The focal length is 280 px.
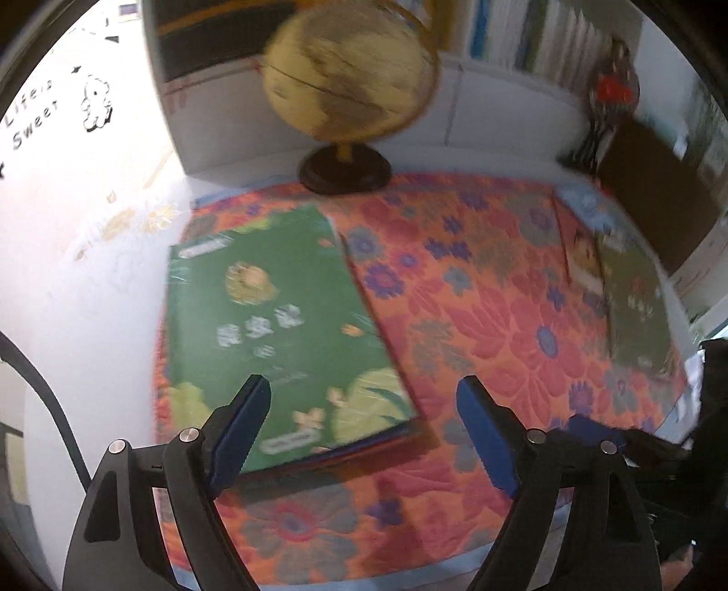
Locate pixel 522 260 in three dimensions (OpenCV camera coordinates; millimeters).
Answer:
(195, -52, 297)

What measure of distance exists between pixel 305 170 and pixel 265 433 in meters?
0.343

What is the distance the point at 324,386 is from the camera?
0.586 ft

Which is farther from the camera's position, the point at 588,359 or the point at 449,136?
the point at 449,136

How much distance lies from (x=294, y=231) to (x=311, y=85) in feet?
0.480

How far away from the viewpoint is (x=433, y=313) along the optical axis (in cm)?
25.4

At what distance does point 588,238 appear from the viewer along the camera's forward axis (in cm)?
32.9

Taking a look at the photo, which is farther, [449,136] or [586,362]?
[449,136]

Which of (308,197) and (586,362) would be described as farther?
(308,197)

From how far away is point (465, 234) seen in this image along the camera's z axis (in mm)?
312

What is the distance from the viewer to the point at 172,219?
0.337 metres

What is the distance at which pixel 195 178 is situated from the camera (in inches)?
15.53

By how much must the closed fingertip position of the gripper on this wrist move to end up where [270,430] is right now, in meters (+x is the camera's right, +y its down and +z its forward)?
(-0.058, 0.048, 0.031)

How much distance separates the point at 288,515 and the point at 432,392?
15.2cm

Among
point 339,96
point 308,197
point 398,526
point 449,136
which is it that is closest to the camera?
point 398,526

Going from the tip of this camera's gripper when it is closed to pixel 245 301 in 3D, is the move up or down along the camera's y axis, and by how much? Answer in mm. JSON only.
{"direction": "up", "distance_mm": 36}

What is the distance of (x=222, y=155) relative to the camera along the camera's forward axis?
39.4 centimetres

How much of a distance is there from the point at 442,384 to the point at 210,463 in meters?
0.194

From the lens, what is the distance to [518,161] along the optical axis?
0.465 m

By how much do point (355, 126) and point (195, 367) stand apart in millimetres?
270

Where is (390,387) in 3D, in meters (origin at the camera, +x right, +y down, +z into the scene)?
(0.019, 0.055, 0.177)

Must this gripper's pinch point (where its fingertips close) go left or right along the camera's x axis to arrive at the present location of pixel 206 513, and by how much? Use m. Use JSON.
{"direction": "left", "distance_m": 0.035}

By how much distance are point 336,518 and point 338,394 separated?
0.101 m

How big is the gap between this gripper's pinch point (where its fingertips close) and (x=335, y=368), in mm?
58

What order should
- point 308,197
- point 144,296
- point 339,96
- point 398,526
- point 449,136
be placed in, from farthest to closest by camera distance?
point 449,136 > point 308,197 > point 144,296 > point 339,96 > point 398,526

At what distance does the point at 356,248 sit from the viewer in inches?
11.44

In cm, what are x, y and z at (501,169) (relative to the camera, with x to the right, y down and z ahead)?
(26.3, -25.0, 43.2)
